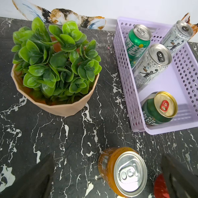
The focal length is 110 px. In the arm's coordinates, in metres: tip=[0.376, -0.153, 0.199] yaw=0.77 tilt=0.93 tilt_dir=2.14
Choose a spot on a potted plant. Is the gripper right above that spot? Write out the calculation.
Potted plant: at (57, 68)
Going straight down, the gripper lands at: (88, 154)
Error right in the image ≈ -0.067 m
Error up in the image ≈ 0.107 m
Image right, in the arm's axes = (cos(yaw), sin(yaw)) = (cos(0.77), sin(0.77)) = (0.718, 0.696)
Image up, in the arm's axes = (-sin(yaw), cos(yaw)) = (-0.696, 0.718)
Move = error right · image right + error up · image up = -0.067 · (0.718, 0.696) + 0.107 · (-0.696, 0.718) = (-0.123, 0.030) m
Target = tip + move = (0.376, -0.153) + (-0.123, 0.030) = (0.253, -0.123) m
Distance to move = √((-0.123)² + 0.030²) = 0.127 m
Lined up (within 0.02 m)? 0.127 ≥ 0.02, so no
